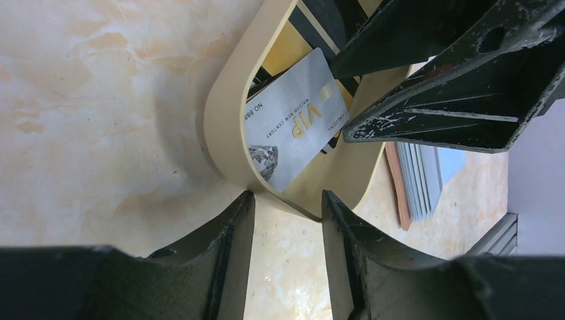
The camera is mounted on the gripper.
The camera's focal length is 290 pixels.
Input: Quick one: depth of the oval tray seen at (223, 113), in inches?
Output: 4.9 in from the camera.
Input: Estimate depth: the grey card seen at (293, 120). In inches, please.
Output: It's about 6.7 in away.
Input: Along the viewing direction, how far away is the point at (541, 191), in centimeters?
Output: It's roughly 59.3 cm from the lens.
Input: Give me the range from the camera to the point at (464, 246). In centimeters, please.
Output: It's 42.3 cm away.
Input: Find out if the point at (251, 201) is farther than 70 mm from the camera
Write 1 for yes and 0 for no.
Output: 1
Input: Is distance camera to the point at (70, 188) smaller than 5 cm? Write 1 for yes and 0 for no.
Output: 0
